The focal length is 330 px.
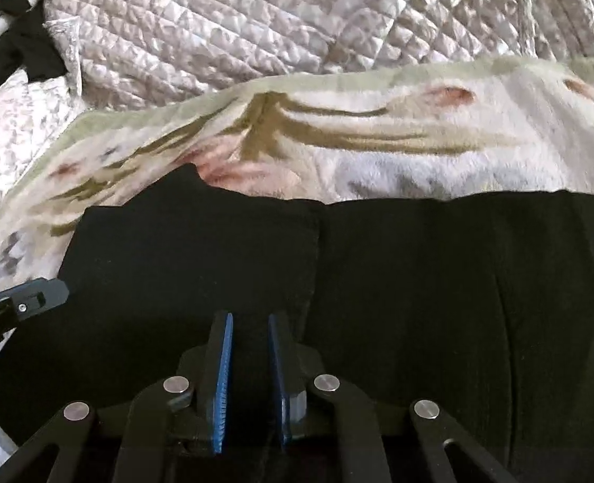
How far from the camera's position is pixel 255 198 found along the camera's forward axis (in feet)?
0.66

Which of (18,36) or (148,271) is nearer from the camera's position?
(148,271)

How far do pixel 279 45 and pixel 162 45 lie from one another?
19.4 cm

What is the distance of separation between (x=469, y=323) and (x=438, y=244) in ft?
0.16

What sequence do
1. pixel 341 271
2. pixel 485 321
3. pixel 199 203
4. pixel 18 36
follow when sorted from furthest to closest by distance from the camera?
pixel 18 36
pixel 199 203
pixel 341 271
pixel 485 321

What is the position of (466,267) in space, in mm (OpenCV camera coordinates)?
(80, 12, 137)

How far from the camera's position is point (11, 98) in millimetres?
358

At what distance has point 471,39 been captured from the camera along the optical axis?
35.1cm

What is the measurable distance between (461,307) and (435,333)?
1.7cm

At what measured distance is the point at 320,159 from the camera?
10.03 inches

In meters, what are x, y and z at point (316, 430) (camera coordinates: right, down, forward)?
(0.006, 0.045, 0.068)

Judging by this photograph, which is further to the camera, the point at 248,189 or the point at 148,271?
the point at 248,189

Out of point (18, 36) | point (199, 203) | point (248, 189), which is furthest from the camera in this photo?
point (18, 36)

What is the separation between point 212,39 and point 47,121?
0.33 m

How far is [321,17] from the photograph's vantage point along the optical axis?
36.9cm

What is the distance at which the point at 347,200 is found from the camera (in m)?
0.20

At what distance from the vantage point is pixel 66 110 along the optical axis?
0.46m

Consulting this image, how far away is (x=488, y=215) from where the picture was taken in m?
0.15

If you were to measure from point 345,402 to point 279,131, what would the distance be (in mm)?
277

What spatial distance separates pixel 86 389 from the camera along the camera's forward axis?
0.14m

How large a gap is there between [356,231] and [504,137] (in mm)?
172

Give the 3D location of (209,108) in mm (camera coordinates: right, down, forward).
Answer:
(-113, -178, 399)

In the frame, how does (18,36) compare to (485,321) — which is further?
(18,36)
